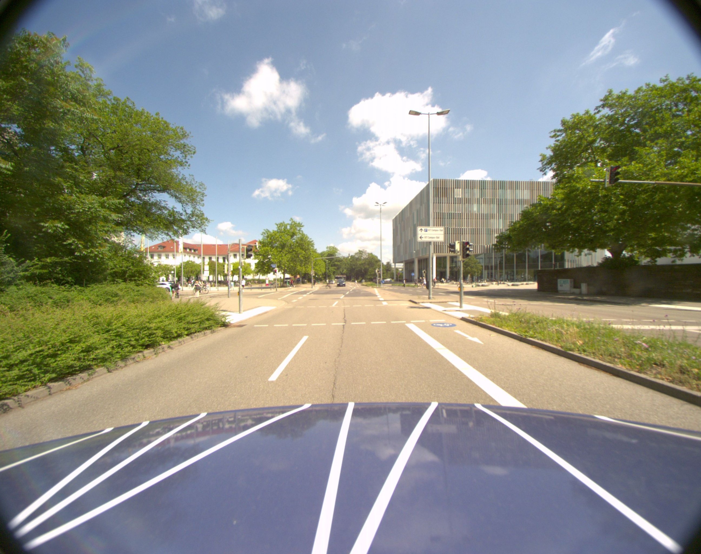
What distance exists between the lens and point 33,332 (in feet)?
12.7

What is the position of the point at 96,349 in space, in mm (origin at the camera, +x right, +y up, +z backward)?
(-4510, -1225, -4357)

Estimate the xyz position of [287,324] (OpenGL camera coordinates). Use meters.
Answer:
(-2.44, -1.71, -9.36)

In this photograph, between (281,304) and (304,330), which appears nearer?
(304,330)

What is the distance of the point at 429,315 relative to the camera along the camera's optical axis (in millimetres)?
10566

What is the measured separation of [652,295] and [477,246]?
170ft

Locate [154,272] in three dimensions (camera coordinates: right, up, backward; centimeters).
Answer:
(-1268, 48, -1581)

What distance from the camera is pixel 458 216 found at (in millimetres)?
66020

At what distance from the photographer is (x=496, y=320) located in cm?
780

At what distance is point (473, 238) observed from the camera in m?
66.5

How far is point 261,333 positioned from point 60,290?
8800 mm

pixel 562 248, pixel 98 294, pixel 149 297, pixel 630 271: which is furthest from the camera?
pixel 562 248

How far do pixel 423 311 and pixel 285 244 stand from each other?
3474cm

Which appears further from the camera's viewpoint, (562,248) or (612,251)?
(562,248)

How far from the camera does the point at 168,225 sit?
20.7 m

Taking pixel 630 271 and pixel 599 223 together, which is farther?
pixel 630 271

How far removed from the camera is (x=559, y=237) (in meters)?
24.7

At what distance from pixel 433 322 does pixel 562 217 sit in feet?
54.2

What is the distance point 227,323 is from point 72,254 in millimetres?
8762

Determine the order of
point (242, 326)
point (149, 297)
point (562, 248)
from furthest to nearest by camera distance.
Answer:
1. point (562, 248)
2. point (149, 297)
3. point (242, 326)

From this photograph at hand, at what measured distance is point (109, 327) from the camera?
15.5 ft

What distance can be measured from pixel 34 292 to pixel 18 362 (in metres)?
8.46

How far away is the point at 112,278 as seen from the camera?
43.6 ft
